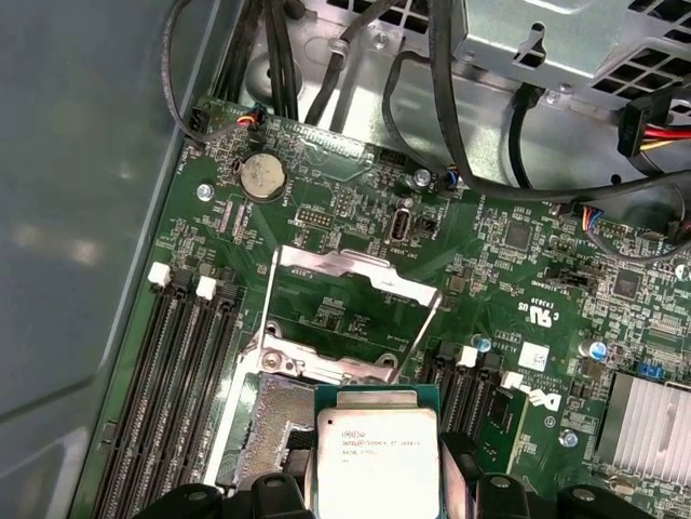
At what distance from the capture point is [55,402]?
0.156 meters

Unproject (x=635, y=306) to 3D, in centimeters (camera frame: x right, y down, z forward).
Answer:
(14.0, 2.0, 20.4)

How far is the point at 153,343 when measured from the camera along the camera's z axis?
18.9 cm

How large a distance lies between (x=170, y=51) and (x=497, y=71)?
0.119 meters

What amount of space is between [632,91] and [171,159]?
223mm

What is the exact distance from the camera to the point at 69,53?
0.114m

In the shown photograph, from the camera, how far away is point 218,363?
191mm

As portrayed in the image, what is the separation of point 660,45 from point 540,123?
0.056 m

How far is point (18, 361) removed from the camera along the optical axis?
5.09 inches

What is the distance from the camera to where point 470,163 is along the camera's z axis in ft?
0.709

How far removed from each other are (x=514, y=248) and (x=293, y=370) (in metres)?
0.118

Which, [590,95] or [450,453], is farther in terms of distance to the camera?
[590,95]

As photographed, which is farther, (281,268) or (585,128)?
(585,128)

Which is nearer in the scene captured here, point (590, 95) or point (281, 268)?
point (281, 268)

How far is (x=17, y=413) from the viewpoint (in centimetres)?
13.6

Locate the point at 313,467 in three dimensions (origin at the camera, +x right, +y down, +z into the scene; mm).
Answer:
(-10, 62, 130)

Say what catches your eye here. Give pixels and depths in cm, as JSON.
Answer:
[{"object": "cpu cover", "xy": [357, 270], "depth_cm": 19.6}]

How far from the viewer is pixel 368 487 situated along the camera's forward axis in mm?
135
